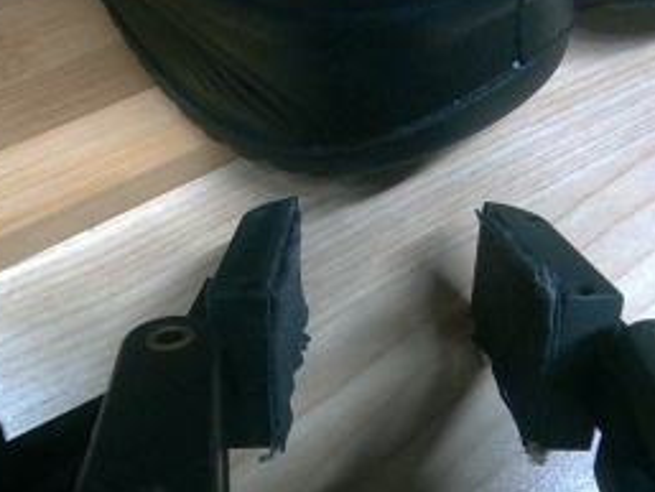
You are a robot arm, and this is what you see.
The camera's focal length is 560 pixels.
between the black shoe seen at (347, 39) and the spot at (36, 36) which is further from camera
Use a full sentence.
Depth comparison of the black shoe seen at (347, 39) and the spot at (36, 36): the farther is the spot at (36, 36).
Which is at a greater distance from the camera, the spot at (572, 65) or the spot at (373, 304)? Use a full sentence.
Between the spot at (572, 65) and the spot at (373, 304), the greater distance from the camera belongs to the spot at (572, 65).
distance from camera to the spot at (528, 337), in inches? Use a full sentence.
The camera is separated from the spot at (528, 337) by 2.9 inches.
